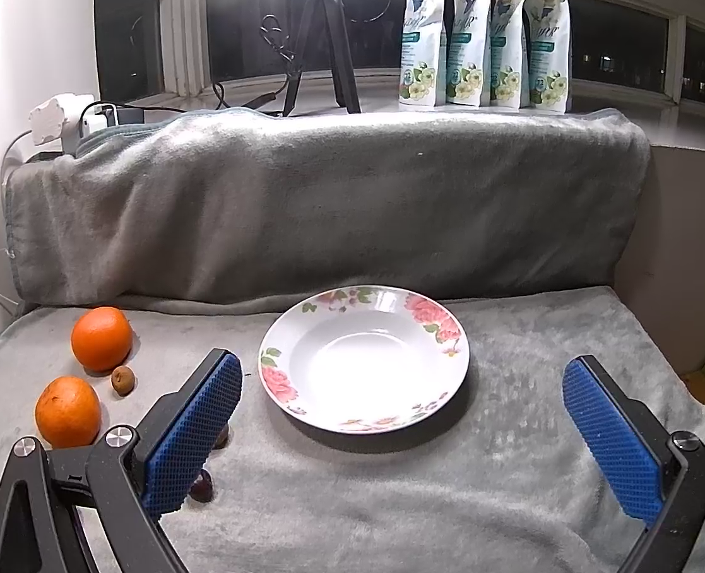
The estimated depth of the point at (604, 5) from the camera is 30.6 inches.
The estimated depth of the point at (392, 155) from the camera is 13.4 inches.
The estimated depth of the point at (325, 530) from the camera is 8.7 inches.
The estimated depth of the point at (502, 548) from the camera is 7.5 inches.
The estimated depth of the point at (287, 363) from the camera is 13.3 inches.
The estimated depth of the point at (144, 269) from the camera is 16.3 inches.
